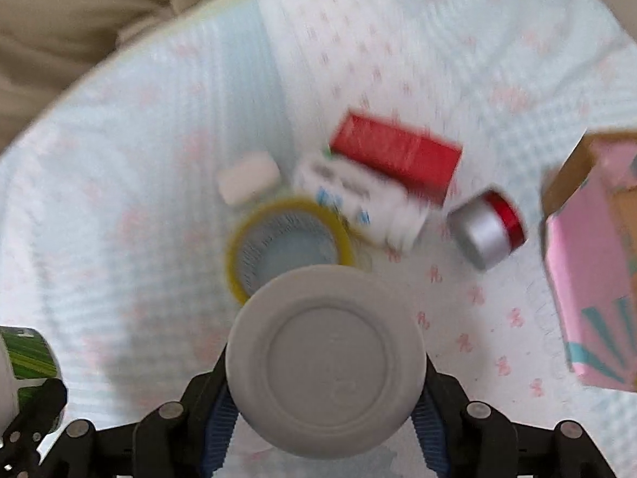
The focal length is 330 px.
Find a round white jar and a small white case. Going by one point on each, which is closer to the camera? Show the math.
Round white jar: at (327, 363), depth ~ 8.9 cm
Small white case: at (248, 176), depth ~ 30.6 cm
Compare the depths: 8.9 < 30.6
Closer to the camera: round white jar
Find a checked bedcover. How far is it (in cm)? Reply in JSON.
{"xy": [159, 217], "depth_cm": 32.0}
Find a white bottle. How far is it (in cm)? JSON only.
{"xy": [365, 200], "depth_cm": 25.2}
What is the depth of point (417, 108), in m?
0.293
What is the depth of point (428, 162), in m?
0.248
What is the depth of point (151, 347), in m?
0.285
